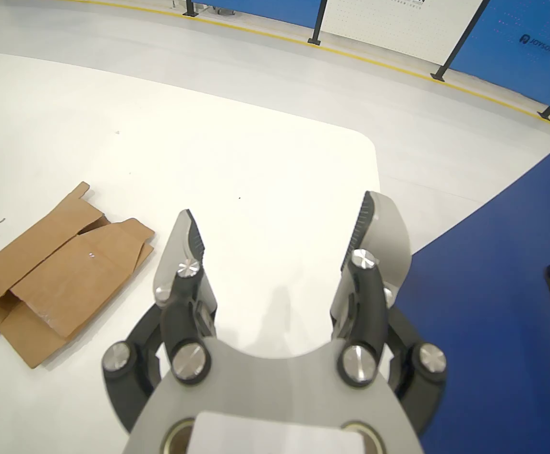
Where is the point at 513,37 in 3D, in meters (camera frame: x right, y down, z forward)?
(2.334, -1.830, 1.914)

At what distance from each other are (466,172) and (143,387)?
2.17 metres

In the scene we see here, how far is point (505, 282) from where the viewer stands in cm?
25.9

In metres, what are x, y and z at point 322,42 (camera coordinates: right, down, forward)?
(0.572, -2.127, 2.467)

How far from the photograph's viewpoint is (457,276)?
320mm

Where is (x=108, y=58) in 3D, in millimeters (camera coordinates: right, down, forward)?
(-1365, -1379, 1675)

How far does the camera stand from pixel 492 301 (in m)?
0.27

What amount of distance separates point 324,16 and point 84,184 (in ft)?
10.02

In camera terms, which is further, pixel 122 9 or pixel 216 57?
pixel 122 9

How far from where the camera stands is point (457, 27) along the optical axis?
6.629 ft

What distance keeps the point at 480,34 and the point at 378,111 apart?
4.806ft

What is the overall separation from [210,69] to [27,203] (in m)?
2.01

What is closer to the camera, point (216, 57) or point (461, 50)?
point (216, 57)

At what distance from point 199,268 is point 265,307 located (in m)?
0.20

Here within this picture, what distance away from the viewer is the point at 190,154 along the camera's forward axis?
37.7 centimetres

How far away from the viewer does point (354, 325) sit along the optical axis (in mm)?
72

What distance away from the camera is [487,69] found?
7.300ft

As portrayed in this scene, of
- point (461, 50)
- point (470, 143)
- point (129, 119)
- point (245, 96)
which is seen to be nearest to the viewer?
point (129, 119)

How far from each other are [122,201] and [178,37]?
2.69 metres

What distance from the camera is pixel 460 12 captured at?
1.91 meters

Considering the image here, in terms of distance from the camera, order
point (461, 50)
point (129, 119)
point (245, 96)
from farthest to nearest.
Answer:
1. point (461, 50)
2. point (245, 96)
3. point (129, 119)

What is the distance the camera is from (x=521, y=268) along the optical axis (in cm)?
24.6

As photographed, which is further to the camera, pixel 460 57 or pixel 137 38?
pixel 460 57
